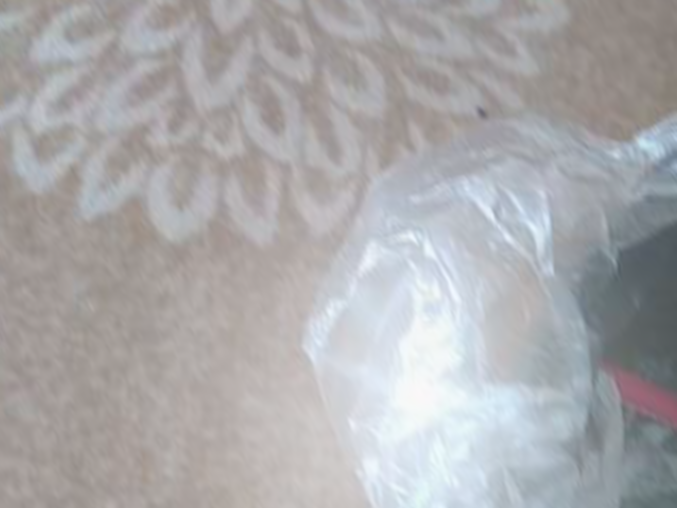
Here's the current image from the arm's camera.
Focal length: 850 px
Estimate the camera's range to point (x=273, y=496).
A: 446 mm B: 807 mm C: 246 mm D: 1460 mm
A: 446 mm

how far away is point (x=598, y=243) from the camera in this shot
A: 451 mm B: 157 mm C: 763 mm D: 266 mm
B: 157 mm

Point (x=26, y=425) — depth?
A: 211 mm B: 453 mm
B: 453 mm

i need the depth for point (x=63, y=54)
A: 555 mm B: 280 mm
A: 555 mm

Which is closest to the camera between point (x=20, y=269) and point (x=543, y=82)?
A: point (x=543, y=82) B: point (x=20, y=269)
B: point (x=20, y=269)

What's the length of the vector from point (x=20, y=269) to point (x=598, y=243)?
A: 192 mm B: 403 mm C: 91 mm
B: 403 mm

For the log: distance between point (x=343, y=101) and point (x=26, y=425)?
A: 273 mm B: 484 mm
A: 273 mm

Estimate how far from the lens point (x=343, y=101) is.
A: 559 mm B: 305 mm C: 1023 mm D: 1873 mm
A: 559 mm

